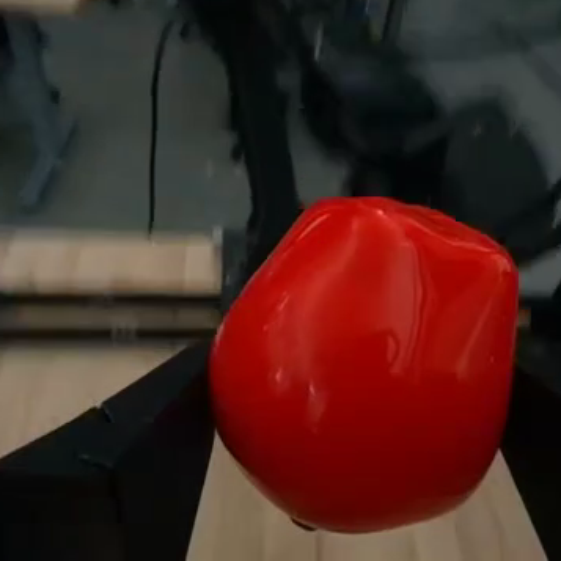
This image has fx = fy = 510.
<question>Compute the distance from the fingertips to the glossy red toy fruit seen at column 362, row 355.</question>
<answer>3.7 cm</answer>
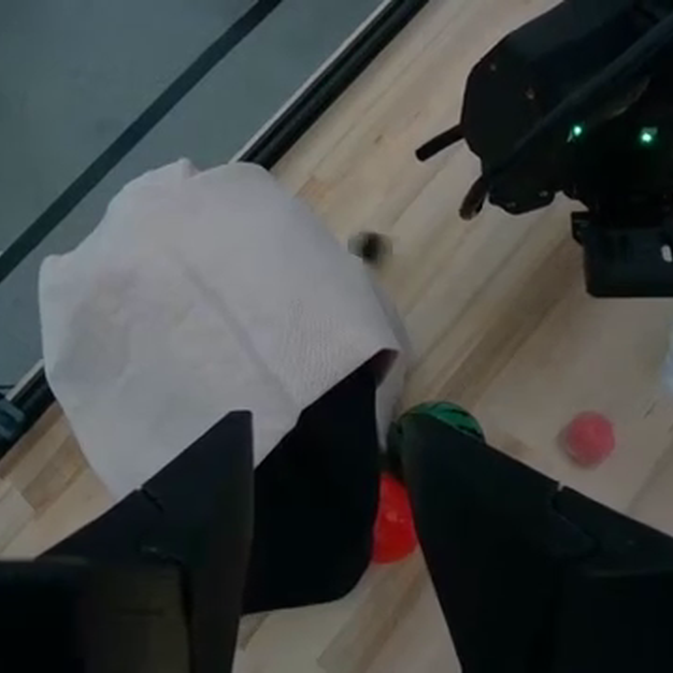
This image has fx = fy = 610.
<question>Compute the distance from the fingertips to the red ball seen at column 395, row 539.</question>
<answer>29.0 cm</answer>
